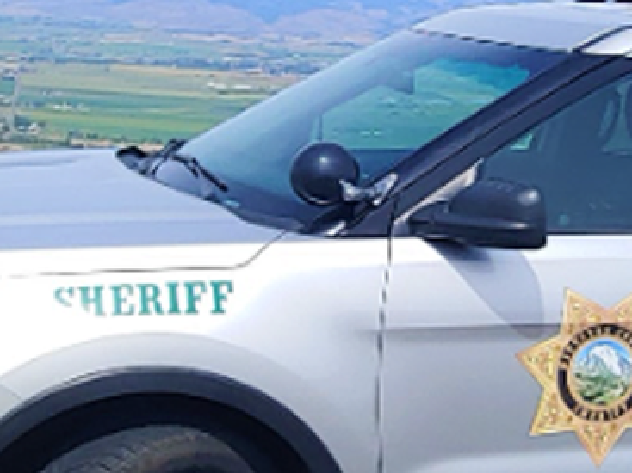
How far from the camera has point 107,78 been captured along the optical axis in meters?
13.7

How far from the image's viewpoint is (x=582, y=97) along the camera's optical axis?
4.61 metres

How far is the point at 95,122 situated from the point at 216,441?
5626 mm

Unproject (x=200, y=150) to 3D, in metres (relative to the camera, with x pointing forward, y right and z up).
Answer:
(5.40, -0.35, 0.26)

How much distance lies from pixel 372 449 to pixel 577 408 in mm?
529

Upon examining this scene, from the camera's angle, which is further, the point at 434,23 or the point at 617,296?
the point at 434,23

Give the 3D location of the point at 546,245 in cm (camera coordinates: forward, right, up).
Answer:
(441, 57, -2)

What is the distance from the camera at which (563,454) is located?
4.46 metres

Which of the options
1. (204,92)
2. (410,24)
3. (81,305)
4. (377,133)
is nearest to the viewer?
(81,305)

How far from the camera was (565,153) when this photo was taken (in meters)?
4.59

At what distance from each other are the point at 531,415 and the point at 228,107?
10.5ft

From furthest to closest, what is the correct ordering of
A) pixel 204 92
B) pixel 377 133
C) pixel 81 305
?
pixel 204 92
pixel 377 133
pixel 81 305

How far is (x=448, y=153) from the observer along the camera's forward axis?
448cm

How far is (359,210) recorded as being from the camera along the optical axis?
14.3 feet

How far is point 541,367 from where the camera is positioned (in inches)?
173

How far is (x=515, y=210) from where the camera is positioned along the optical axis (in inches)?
165

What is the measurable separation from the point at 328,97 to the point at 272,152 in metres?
0.36

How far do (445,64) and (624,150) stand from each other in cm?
70

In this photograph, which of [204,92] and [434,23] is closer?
[434,23]

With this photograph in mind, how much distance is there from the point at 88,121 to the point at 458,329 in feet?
19.4

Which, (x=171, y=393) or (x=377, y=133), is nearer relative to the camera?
(x=171, y=393)

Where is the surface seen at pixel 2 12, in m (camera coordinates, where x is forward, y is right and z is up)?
(23.51, -4.08, 2.93)

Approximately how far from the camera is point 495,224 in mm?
4211
